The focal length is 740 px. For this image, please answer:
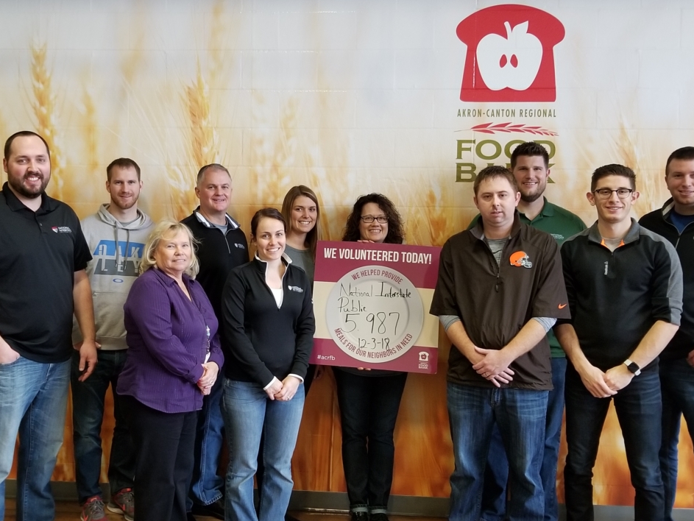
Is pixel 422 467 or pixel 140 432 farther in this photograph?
pixel 422 467

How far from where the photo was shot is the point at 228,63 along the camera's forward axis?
3907 millimetres

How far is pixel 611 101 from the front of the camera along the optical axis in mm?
3872

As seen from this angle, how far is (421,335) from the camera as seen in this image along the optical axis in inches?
140

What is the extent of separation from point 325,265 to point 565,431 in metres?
1.41

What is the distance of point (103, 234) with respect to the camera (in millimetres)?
3656

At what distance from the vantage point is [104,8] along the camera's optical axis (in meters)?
3.89

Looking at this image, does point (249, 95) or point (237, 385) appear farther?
point (249, 95)

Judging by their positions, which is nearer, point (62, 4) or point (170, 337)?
point (170, 337)

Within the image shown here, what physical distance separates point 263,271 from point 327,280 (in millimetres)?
445

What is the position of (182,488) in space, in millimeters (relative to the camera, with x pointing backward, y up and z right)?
(-3100, -955, -692)

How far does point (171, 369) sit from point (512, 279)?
1446 mm

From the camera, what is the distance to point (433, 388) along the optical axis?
4013 mm

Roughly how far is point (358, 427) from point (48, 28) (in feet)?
8.79

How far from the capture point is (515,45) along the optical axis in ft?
12.7

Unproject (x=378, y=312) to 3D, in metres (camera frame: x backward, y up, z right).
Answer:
(-3.57, -0.25, 0.15)

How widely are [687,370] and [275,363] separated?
5.86 feet

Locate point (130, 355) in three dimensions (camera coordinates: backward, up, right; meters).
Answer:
(-3.03, -0.39, -0.90)

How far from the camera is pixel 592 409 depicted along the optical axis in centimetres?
330

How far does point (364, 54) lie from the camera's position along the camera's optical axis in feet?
12.7

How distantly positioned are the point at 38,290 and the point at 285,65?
1748 mm
